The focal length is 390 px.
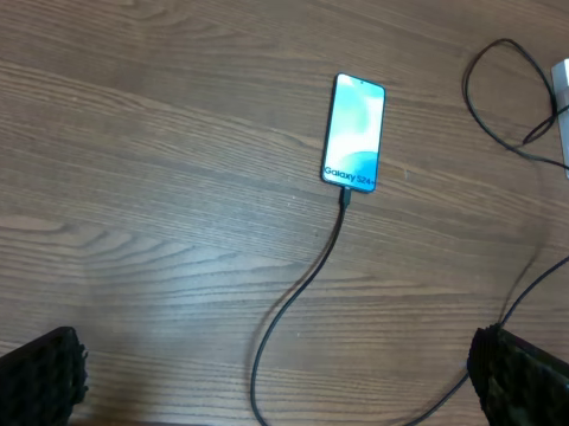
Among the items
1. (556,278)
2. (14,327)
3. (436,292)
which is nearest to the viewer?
(14,327)

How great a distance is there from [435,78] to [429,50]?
0.155 ft

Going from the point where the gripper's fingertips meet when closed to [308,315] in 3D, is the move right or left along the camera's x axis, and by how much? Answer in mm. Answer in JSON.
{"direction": "right", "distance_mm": 33}

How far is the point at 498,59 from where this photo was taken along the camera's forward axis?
0.640 metres

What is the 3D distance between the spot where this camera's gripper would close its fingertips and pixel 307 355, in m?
0.373

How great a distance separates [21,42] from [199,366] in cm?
40.2

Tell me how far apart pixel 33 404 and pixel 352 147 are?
1.547 ft

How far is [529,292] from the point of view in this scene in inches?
22.30

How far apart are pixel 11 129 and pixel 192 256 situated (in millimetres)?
231

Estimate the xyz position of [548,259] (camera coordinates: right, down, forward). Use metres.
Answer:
(0.396, 0.071, 0.590)

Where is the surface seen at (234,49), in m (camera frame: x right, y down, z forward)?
(-0.065, -0.209, 0.488)

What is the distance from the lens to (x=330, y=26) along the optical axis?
544 millimetres

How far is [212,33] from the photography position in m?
0.483

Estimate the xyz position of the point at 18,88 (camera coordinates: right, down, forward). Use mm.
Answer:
(-285, -134, 398)

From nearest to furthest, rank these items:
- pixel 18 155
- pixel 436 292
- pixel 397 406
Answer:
pixel 18 155
pixel 397 406
pixel 436 292

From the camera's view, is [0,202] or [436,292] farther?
[436,292]

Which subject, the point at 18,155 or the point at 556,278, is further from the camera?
the point at 556,278

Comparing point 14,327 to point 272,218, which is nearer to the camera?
point 14,327

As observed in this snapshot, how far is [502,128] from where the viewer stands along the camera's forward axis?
0.612m

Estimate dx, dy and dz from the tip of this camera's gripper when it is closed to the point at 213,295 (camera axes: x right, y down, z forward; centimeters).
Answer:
(-7.4, 5.7, 32.8)

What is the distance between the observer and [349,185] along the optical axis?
1.622ft

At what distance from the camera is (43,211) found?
0.385m

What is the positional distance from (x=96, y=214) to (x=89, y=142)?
0.265 feet

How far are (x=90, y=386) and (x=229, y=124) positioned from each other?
0.320m

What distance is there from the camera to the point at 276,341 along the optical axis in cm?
43.5

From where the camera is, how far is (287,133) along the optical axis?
490mm

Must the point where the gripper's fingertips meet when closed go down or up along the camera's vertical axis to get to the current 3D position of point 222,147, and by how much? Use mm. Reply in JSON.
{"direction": "up", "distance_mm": 112}
